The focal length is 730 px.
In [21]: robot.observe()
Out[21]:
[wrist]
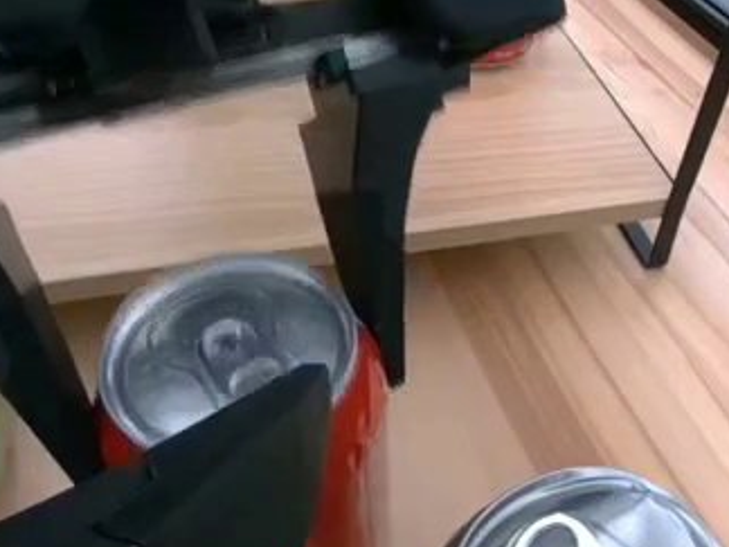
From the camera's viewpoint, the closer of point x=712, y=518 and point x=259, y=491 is point x=259, y=491.
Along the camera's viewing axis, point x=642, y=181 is 33.0 centimeters out.
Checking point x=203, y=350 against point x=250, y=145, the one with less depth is point x=203, y=350.
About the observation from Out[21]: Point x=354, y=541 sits 18.7 centimeters from the camera.
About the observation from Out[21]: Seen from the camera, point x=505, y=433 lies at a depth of 29.0 centimeters.
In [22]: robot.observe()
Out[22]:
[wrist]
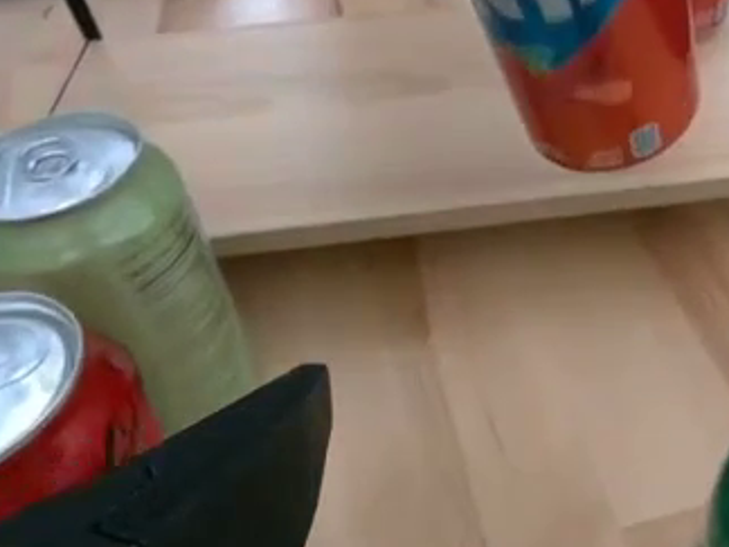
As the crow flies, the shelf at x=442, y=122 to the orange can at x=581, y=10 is 16.0 centimeters.
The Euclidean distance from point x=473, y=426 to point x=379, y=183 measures 11.6 centimeters.
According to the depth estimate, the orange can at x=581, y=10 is 19.7 centimeters from the camera.
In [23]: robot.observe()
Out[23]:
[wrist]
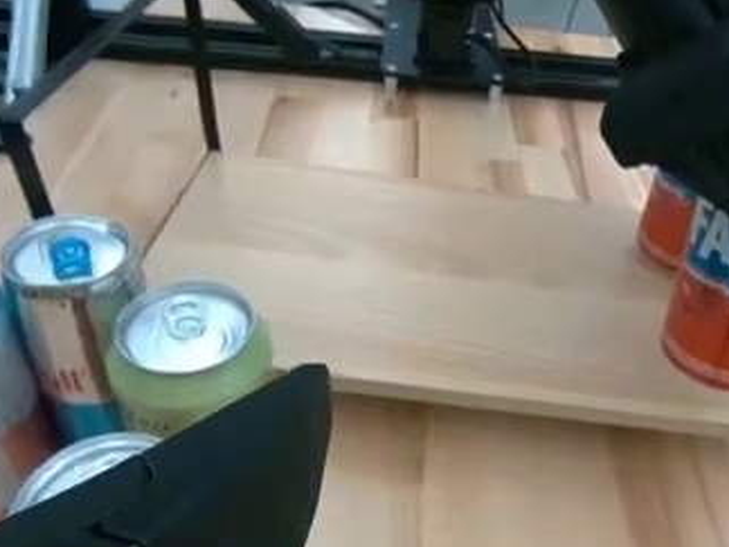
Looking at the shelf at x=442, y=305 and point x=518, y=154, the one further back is point x=518, y=154.
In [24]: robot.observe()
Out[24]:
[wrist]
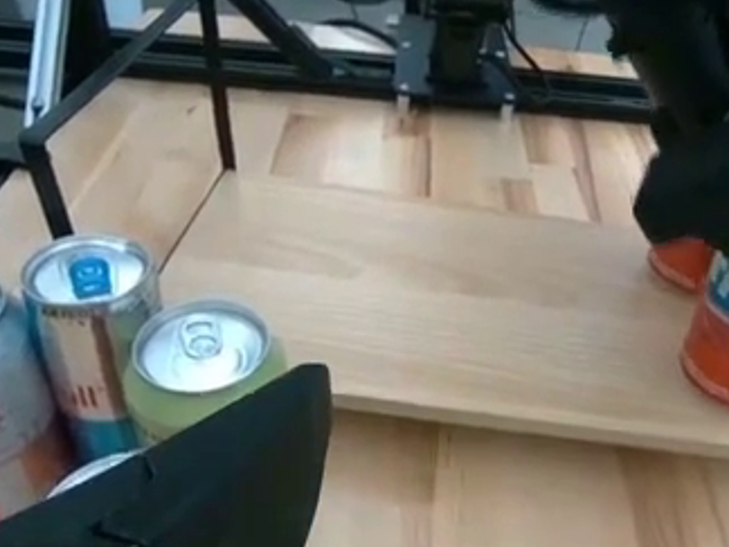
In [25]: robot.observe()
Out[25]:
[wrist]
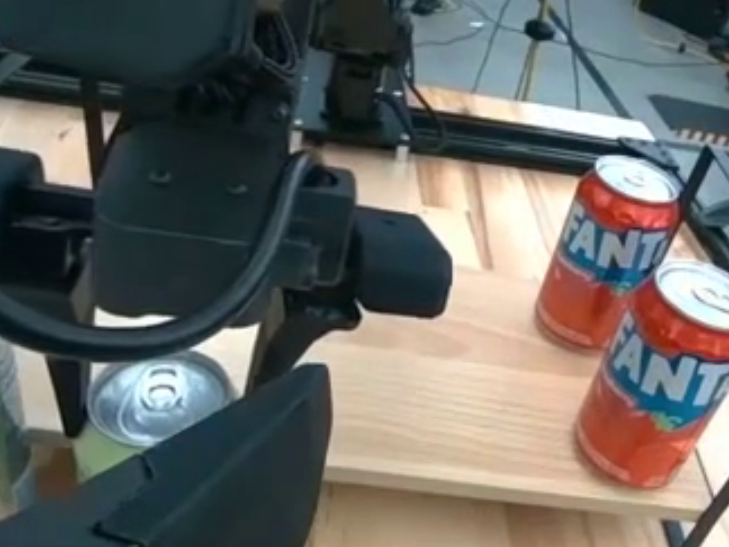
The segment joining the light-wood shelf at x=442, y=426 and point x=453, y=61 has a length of 288.9 centimeters.
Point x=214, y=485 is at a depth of 7.4 centimeters.
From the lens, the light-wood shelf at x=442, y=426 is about 41.3 centimeters away.
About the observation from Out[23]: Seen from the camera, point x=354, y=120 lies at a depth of 68.5 centimeters.
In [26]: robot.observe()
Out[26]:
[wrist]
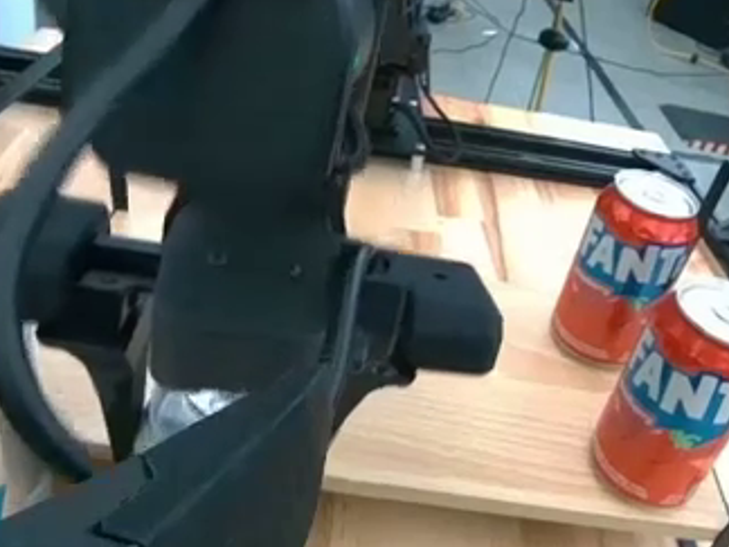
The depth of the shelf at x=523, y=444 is 41.2 centimeters.
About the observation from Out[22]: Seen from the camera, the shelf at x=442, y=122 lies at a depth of 35.6 centimeters.
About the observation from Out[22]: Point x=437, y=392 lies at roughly 29.5 centimeters from the camera.
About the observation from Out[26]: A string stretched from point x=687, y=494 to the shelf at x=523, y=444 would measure 9.4 centimeters.
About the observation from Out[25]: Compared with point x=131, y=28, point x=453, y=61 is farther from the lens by 294.1 centimeters.
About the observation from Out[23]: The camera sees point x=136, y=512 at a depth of 6.8 centimeters.
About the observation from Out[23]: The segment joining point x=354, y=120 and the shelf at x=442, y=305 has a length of 30.1 centimeters.
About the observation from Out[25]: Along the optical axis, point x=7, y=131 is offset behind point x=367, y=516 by 26.2 centimeters.
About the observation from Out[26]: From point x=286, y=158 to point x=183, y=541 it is 11.6 centimeters.
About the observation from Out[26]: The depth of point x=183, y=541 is 6.9 centimeters.
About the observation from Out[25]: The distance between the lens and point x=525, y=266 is 62.9 centimeters.
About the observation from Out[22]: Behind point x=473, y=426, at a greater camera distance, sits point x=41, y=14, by 33.5 centimeters.
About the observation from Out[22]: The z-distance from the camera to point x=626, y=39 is 20.5 centimeters.
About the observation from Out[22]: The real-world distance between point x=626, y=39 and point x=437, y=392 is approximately 15.5 centimeters.
